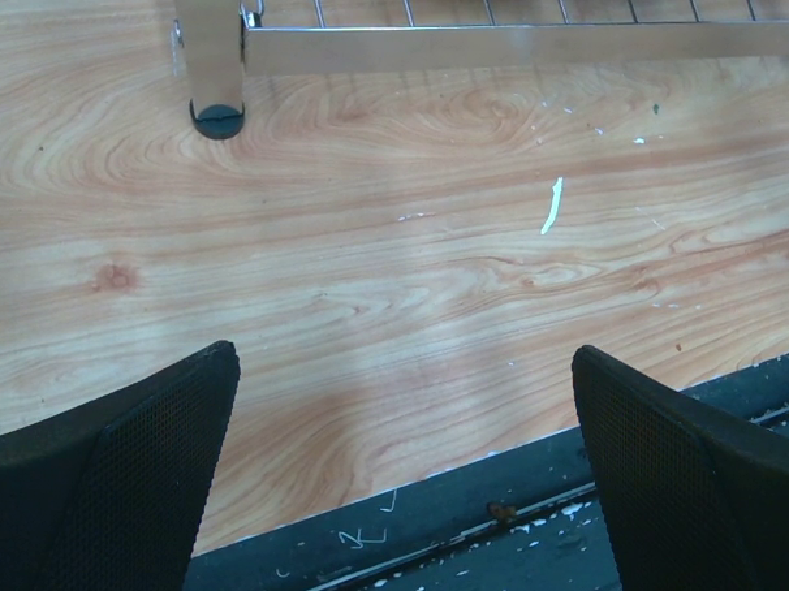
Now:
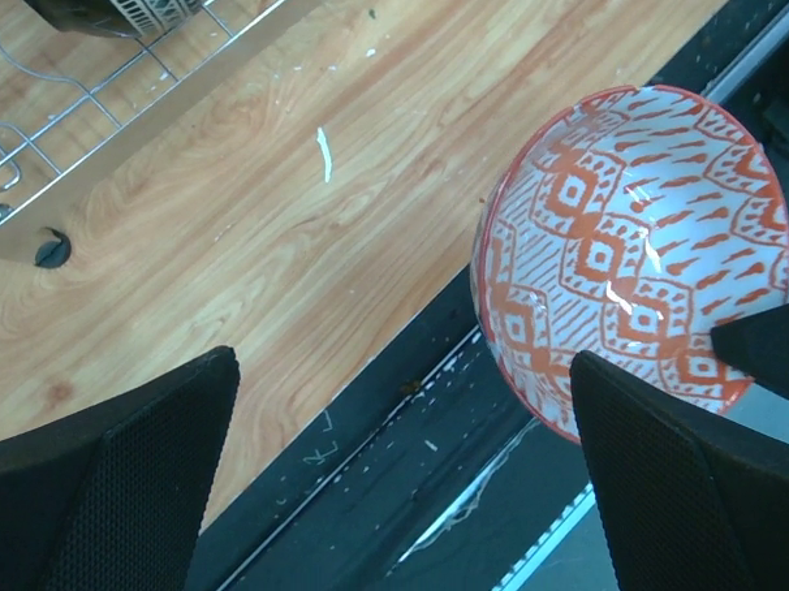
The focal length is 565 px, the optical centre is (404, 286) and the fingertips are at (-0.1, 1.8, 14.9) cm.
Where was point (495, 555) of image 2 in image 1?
out of view
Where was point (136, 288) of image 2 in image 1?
[283, 215]
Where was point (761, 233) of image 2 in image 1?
out of view
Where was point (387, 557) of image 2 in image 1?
out of view
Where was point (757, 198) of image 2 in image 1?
out of view
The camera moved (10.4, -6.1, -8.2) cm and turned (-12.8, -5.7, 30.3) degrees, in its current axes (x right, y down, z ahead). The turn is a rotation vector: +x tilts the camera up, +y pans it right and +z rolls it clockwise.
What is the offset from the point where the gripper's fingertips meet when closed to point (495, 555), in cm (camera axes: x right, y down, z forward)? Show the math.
Match in image 1: out of view, so can't triangulate
Depth by eye: about 34.0 cm
Right of the camera = (x - centre x) * depth / focal length = (495 - 404) * 34.0 / 565 = 5.5 cm
Down from the camera = (y - centre y) * depth / focal length = (555 - 286) * 34.0 / 565 = 16.2 cm
Offset = (right, down, depth) - fingertips = (5.5, 16.2, 34.0) - (-0.1, 1.8, 14.9) = (5.6, 14.4, 19.1) cm
Would the fingertips close on that exact spot? no
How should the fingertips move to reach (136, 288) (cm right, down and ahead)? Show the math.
Match in image 1: (283, 215)
Lens distortion: small
With the camera's turn undone = (283, 215) rotated by (12.8, 5.7, -30.3) degrees = (282, 149)
Disparity in x = 282 - 136 = 146 px
Pixels from centre = 282 - 404 = -122 px
Depth = (focal length * move right - pixels from centre * move ahead) / disparity = (565 * 10.4 - (-122) * (-8.2)) / 146 = (5876 - 1000.4) / 146 = 4875.6 / 146 = 33.4 cm
Right of the camera: about -16.0 cm
Down from the camera: about 0.1 cm
Offset = (right, down, depth) - fingertips = (-16.0, 0.1, 33.4) - (-0.1, 1.8, 14.9) = (-15.9, -1.7, 18.5) cm
Would the fingertips close on that exact spot? no
